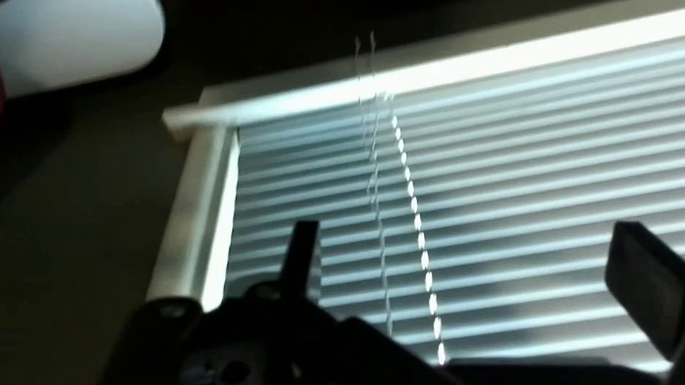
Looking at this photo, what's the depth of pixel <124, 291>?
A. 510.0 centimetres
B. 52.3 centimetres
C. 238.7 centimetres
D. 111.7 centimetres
B
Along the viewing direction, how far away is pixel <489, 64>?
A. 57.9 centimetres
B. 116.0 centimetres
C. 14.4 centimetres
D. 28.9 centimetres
A
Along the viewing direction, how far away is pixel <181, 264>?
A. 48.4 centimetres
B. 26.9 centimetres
A
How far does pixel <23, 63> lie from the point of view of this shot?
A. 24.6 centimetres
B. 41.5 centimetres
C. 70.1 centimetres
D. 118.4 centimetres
C
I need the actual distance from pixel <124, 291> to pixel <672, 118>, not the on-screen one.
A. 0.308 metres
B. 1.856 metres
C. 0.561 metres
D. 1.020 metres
C
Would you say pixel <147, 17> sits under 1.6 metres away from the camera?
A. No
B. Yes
B
